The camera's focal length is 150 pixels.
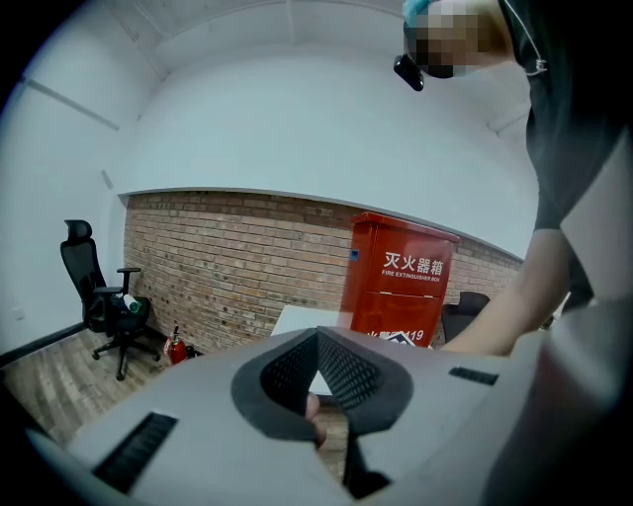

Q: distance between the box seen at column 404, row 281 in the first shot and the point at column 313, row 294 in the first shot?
~629 mm
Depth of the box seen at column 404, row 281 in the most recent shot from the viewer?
~412 mm
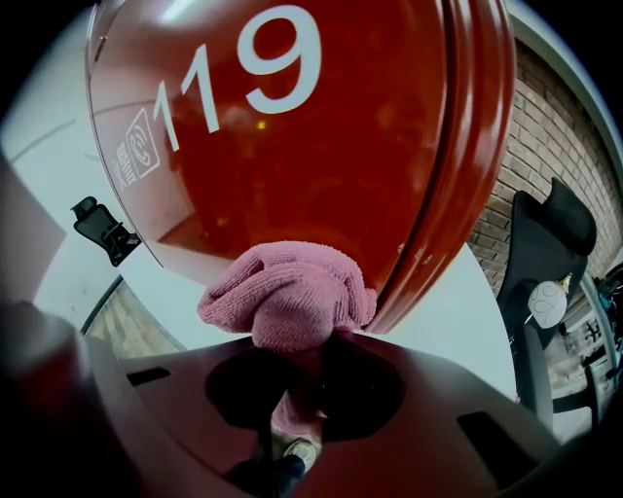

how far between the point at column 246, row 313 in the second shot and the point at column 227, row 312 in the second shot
~13 mm
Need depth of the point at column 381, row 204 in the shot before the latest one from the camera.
~809 mm
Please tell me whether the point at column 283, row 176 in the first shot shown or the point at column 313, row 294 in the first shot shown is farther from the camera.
the point at column 313, row 294 in the first shot shown
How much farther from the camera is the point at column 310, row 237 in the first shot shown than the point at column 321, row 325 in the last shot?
844 mm
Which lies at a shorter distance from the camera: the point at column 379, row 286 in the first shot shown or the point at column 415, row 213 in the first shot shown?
the point at column 379, row 286 in the first shot shown
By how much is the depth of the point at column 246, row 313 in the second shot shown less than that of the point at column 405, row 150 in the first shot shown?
698 mm
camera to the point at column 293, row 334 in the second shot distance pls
~76 mm
